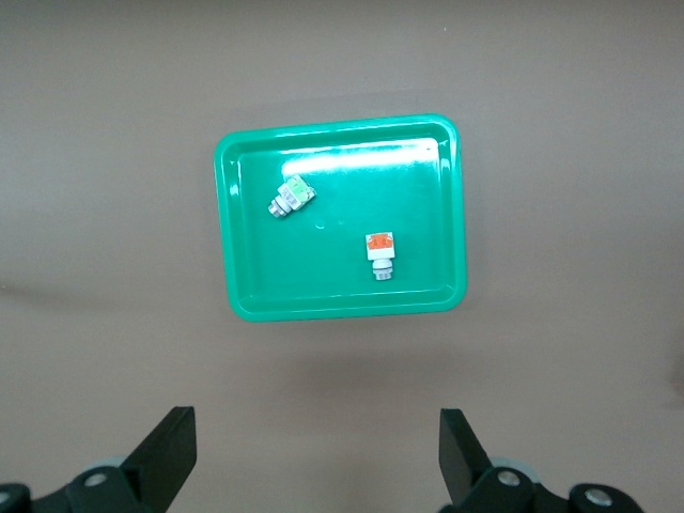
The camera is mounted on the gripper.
[request] How far from the camera would you say point <299, 84> is?
[reply] Roughly 57.3 cm
[request] does the camera sit more than 24 cm from point <541, 221>
[reply] Yep
[request] Does point <408, 157> fall at a range of less than 40 cm from the camera?
[reply] Nope
[request] If you stretched a string from point <151, 304> straight to point <299, 84>, how long would it be?
[reply] Roughly 38.9 cm
[request] what depth is point <215, 463> at
[reply] Roughly 64.4 cm
[request] What's the spatial distance between point <337, 314> and point <408, 157>?
[reply] Roughly 23.8 cm
